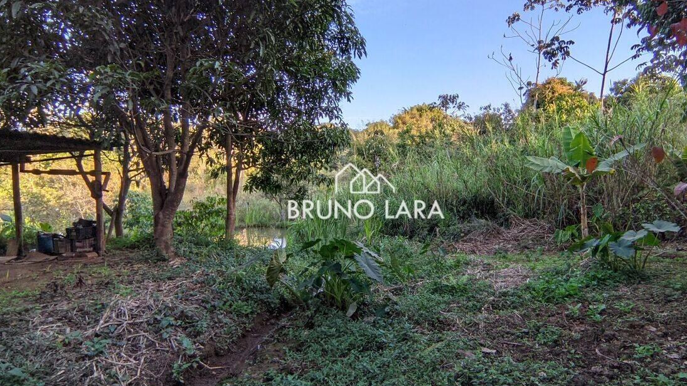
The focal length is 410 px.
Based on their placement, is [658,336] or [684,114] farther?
[684,114]

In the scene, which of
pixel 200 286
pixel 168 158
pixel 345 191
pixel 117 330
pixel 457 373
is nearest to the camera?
pixel 457 373

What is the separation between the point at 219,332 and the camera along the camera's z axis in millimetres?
2923

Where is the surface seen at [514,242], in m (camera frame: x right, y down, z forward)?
(2.32, 0.67, 5.44)

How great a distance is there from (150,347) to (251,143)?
3253mm

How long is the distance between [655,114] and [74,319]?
6.09m

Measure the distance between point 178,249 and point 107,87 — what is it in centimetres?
210

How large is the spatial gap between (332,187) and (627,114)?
4.75m

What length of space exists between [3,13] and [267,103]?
8.15 feet

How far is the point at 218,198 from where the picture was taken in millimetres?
6034

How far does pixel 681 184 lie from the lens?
1.98m

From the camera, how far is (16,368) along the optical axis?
2.09 metres

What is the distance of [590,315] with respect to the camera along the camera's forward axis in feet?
8.56

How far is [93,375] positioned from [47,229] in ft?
15.3

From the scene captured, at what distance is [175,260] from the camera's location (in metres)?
4.42

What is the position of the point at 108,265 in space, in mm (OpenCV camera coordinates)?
(-2392, 740, 4324)

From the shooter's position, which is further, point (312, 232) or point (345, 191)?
point (345, 191)

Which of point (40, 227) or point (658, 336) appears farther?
point (40, 227)

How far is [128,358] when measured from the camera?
2471mm

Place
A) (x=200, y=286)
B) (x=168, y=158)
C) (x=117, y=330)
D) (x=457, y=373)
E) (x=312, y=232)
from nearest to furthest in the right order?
(x=457, y=373) < (x=117, y=330) < (x=200, y=286) < (x=168, y=158) < (x=312, y=232)

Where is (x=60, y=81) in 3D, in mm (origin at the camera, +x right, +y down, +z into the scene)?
(-2101, -834, 3184)

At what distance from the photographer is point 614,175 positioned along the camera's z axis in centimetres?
472

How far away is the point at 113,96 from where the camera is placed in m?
3.38
